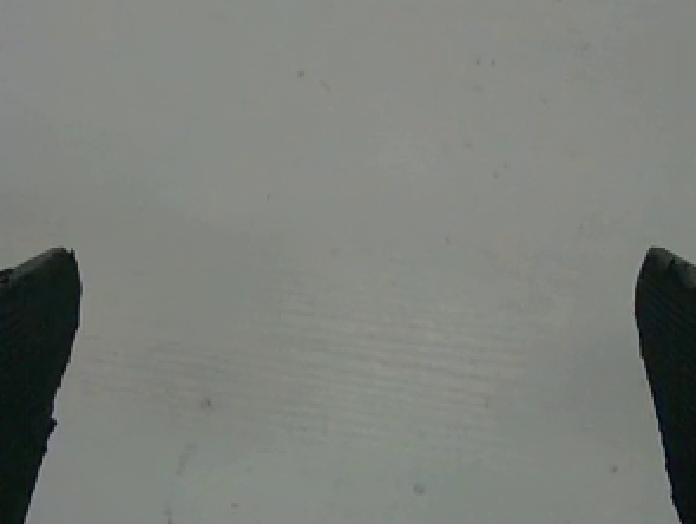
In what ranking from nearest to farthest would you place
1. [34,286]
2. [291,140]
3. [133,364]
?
[34,286] → [133,364] → [291,140]

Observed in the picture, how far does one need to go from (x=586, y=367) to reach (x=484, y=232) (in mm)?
74

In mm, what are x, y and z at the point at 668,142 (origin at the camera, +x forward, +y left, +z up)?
(442, -158, 59)

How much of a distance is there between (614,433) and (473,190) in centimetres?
12.3

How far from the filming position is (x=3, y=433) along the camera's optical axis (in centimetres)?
12.8

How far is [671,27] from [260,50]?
0.703 ft

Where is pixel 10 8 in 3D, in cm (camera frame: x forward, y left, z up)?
(40.7, 15.0, 11.3)

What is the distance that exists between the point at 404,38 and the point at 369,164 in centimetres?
6.8

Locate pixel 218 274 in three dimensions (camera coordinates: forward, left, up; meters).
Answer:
(0.391, 0.054, -0.005)

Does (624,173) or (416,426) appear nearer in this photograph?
(416,426)

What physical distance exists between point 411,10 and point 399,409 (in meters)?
0.19

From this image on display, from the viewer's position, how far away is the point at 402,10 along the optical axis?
0.44 meters

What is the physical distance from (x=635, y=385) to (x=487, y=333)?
7.1cm

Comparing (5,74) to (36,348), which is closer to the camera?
(36,348)

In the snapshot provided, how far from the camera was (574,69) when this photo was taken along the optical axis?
0.44 meters

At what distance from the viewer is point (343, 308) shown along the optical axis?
39.6 centimetres

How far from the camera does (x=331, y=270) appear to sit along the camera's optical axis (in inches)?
15.71

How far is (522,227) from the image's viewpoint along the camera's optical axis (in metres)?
0.42

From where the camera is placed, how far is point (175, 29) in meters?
0.42

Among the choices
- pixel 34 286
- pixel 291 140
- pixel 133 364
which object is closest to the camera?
pixel 34 286

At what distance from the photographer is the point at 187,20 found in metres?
0.42

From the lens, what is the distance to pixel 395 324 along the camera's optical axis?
1.304ft
